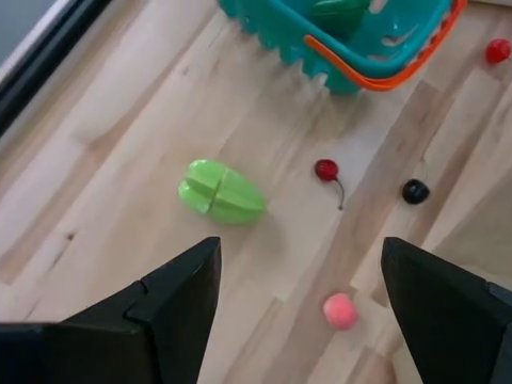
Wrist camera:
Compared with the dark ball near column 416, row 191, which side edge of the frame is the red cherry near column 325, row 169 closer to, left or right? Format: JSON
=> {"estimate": "left"}
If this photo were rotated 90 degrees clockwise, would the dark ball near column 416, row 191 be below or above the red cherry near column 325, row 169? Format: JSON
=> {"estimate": "below"}
